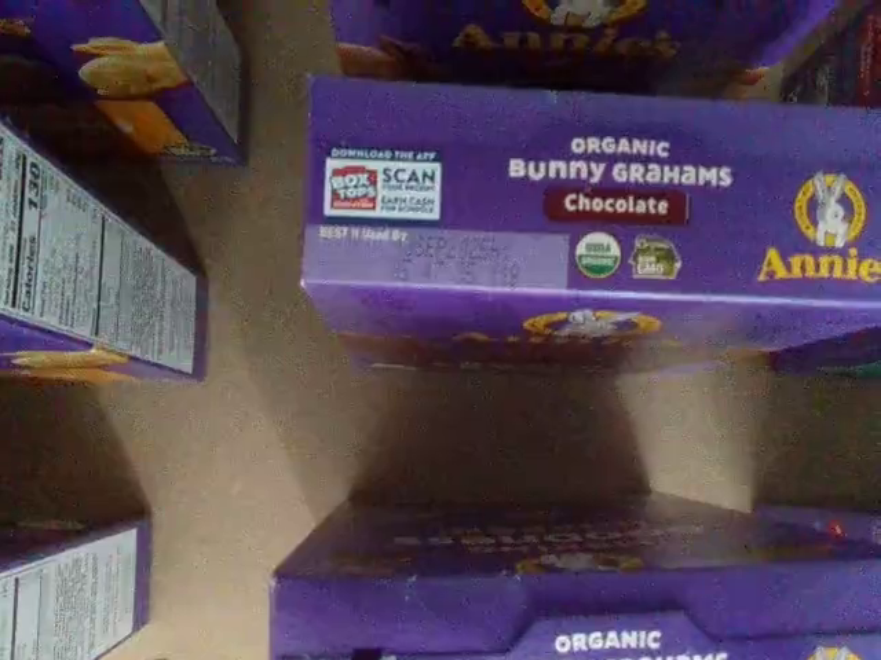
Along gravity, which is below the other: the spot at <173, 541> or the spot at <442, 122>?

spot at <173, 541>

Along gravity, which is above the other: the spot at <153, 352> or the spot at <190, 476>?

spot at <153, 352>

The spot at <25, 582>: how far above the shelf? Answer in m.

0.121

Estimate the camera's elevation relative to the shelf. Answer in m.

0.374

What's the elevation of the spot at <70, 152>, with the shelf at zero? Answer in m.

0.018

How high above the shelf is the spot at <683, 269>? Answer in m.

0.202

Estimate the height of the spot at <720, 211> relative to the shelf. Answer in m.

0.202

